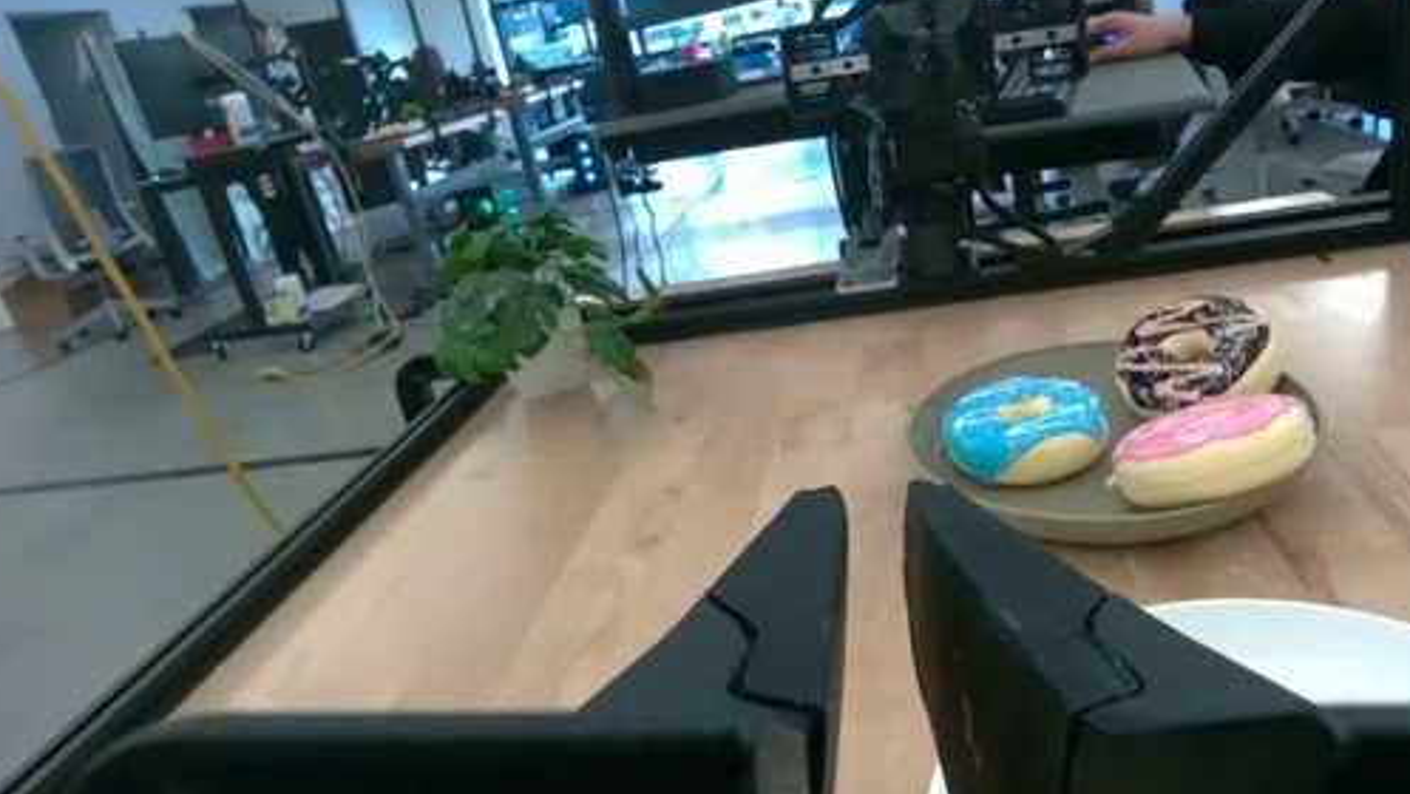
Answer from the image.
Can you estimate how far the grey plate at 1070,511 is from the donut at 1028,426? Answer in a sentence.
Answer:
As the crow flies, the donut at 1028,426 to the grey plate at 1070,511 is 0.05m.
What's the actual width across the donut at 1028,426? Answer in a sentence.
Answer:
The width of the donut at 1028,426 is 0.08m.
Can you tell how far the donut at 1028,426 is from the camera? Answer in a sentence.
Answer:
The donut at 1028,426 lies at roughly 0.44m from the camera.
If I'm looking through this camera, how far away is the grey plate at 1070,511? Answer in a sentence.
Answer:
The distance between the lens and the grey plate at 1070,511 is 0.42m.
